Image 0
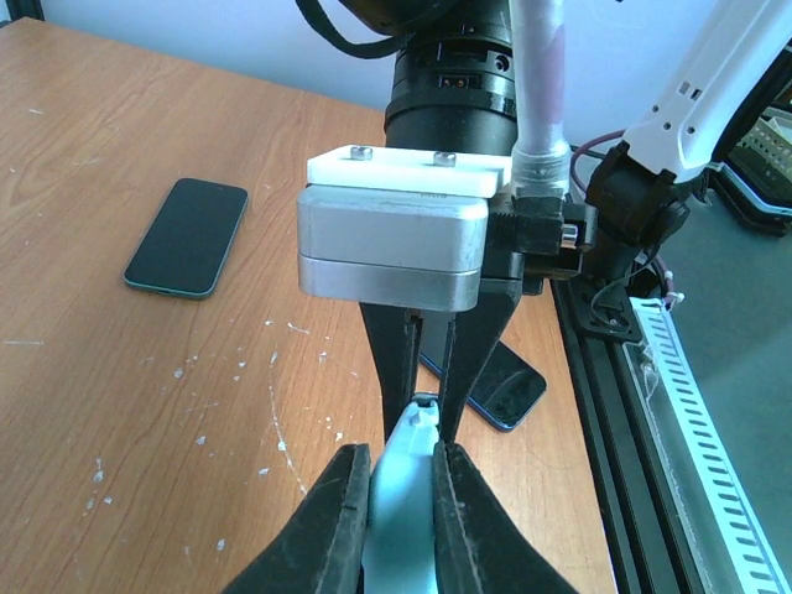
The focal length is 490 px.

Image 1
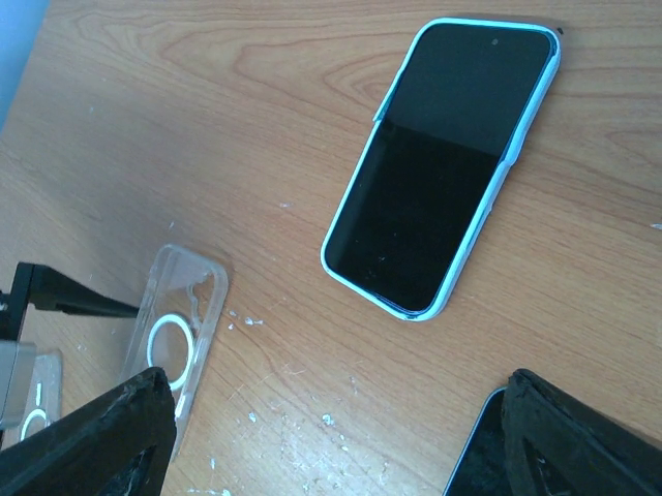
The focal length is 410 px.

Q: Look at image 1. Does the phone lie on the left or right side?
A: right
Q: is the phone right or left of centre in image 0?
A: left
